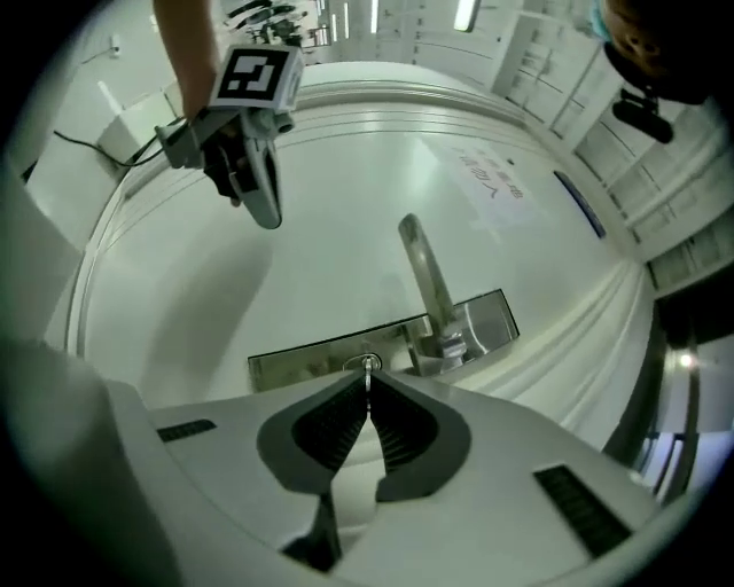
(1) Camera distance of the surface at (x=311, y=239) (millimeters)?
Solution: 230 mm
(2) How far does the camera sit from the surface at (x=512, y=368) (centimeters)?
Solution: 16.8 cm
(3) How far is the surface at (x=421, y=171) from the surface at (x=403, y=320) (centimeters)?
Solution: 28.3 cm
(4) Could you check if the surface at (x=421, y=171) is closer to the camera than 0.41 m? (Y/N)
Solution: Y
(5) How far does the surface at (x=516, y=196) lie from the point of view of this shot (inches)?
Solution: 11.4 in
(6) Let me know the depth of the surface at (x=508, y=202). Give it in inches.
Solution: 11.0 in
